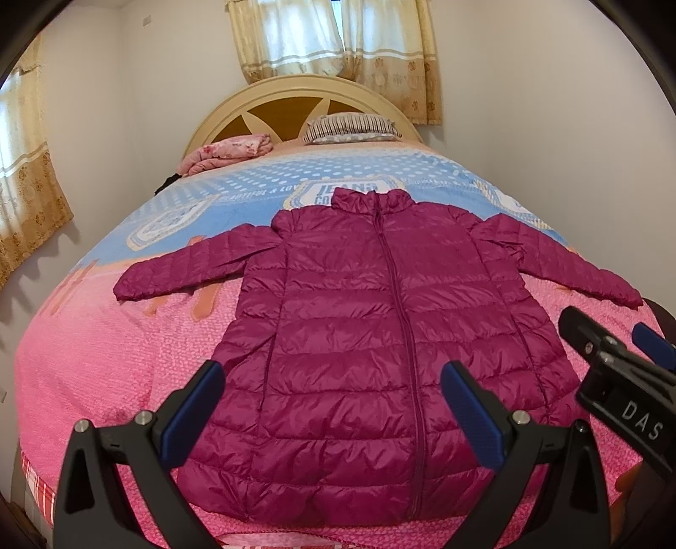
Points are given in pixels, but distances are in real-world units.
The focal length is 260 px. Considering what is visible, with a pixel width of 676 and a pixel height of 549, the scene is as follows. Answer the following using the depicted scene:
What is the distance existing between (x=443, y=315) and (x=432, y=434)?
0.135 meters

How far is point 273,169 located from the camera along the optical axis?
97.6 cm

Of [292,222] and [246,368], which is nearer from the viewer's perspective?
[246,368]

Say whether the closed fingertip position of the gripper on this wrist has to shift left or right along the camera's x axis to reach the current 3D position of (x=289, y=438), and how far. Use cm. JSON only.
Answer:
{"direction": "left", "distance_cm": 3.6}

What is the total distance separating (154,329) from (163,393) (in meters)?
0.115

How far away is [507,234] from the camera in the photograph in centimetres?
38.0

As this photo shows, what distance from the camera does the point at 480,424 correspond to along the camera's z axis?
0.066 m

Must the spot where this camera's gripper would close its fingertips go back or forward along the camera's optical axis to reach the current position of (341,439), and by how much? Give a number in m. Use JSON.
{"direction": "forward", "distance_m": 0.063}

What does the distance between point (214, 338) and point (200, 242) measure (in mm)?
272

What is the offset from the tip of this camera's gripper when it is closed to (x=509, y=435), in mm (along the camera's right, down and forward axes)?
(54, 9, -77)

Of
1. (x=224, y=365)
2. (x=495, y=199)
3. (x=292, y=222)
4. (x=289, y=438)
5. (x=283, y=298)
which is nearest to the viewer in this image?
(x=289, y=438)

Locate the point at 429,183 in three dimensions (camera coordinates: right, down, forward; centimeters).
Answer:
(28.4, -29.6, 65.8)

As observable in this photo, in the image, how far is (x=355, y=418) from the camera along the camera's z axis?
20.1cm

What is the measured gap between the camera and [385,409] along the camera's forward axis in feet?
0.664

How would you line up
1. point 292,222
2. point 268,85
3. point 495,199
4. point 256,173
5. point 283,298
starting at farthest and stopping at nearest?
1. point 268,85
2. point 256,173
3. point 495,199
4. point 292,222
5. point 283,298

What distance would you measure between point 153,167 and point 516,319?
8.268 ft

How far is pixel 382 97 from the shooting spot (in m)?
1.427

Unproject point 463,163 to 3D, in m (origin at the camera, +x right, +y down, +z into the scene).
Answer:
(1.116, -1.039, 1.768)

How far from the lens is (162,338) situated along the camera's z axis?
298mm

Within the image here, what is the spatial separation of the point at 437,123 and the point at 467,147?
0.363 m

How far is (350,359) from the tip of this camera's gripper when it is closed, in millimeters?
121

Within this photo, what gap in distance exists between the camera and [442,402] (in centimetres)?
19.6

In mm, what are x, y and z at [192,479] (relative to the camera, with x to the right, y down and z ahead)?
(-130, 180, 167)

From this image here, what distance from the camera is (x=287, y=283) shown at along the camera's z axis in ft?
1.110

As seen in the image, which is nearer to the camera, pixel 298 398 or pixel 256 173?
pixel 298 398

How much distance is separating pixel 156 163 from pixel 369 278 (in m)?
2.304
